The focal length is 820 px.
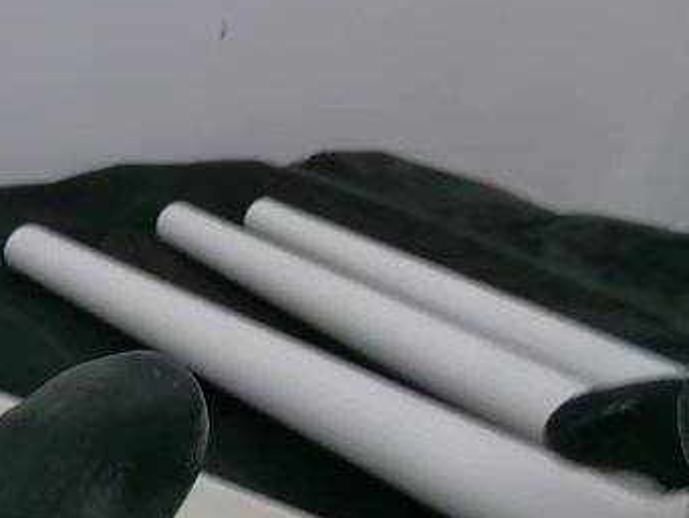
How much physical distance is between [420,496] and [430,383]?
0.076m

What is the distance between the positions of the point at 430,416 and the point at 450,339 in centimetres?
7.1

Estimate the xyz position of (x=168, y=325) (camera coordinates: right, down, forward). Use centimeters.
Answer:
(-9.2, 3.5, 43.6)

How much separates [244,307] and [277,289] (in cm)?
2.2

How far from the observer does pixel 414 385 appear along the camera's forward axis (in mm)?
386

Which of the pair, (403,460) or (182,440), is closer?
(182,440)

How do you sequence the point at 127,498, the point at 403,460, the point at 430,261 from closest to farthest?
the point at 127,498
the point at 403,460
the point at 430,261

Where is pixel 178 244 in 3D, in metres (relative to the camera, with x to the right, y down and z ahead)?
(-0.111, -0.009, 0.563)

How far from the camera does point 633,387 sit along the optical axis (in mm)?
190

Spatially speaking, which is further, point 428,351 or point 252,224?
point 252,224

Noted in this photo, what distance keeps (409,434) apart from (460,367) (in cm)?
6.4

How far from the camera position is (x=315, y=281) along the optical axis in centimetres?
46.6

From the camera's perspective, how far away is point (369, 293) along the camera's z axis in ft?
1.469

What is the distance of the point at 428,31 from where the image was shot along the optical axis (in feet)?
2.773

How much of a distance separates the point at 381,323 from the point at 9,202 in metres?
0.303

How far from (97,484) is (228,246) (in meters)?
0.452

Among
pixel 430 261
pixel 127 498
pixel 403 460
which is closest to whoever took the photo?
pixel 127 498

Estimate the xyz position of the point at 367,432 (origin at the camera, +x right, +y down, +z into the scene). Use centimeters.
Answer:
(1.0, 7.1, 33.2)

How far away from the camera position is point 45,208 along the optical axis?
23.49 inches

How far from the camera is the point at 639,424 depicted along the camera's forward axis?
0.185 metres

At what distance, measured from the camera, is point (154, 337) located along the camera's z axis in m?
0.438

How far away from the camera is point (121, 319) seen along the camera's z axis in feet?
1.487
